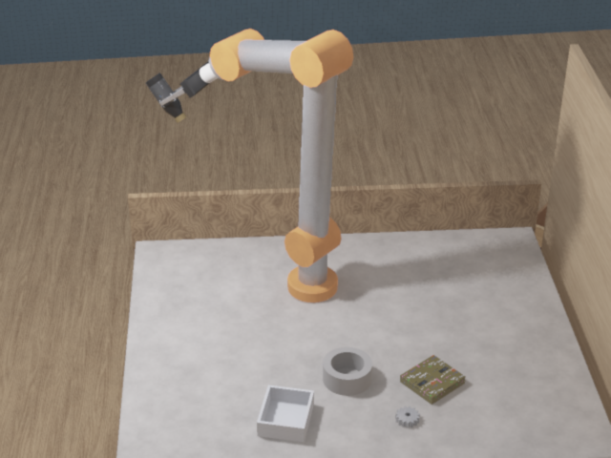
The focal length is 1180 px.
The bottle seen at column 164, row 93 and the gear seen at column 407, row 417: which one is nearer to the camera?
The gear.

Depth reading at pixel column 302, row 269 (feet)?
9.5ft.

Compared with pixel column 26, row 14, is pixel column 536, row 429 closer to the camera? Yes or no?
Yes.

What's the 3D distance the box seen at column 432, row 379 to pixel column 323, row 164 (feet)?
1.8ft.

